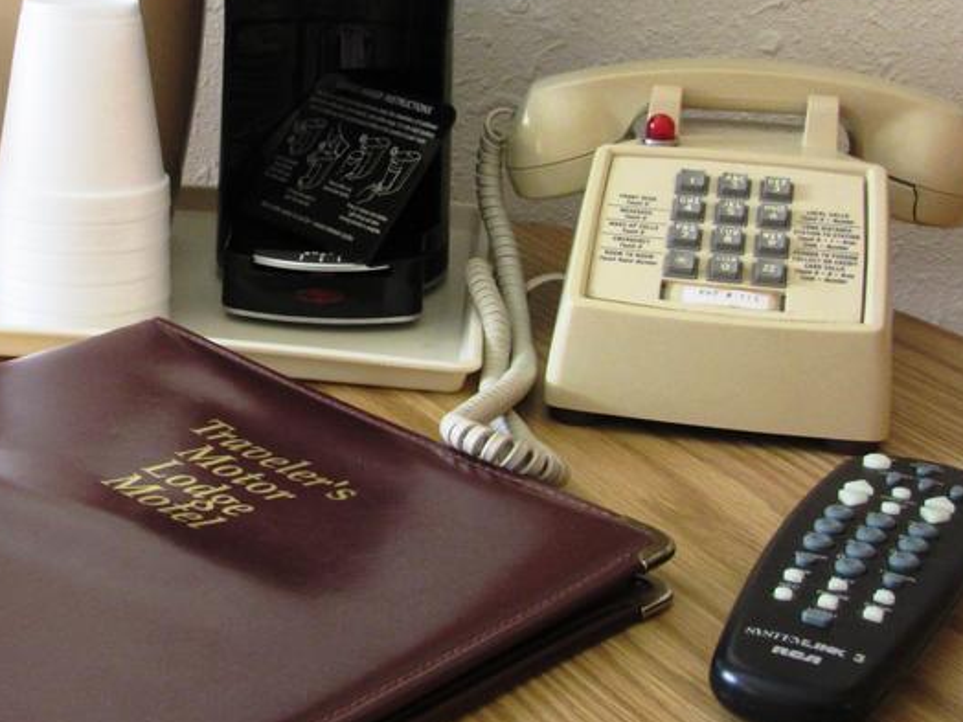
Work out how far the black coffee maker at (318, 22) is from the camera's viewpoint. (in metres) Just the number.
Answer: 1.357
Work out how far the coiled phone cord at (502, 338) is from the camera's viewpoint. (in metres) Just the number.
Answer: 1.299
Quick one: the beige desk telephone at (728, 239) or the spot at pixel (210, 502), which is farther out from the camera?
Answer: beige desk telephone at (728, 239)
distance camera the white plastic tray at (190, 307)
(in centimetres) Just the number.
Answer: 136.6
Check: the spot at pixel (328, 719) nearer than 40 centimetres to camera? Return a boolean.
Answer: False
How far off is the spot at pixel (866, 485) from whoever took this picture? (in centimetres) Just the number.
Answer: 112.6
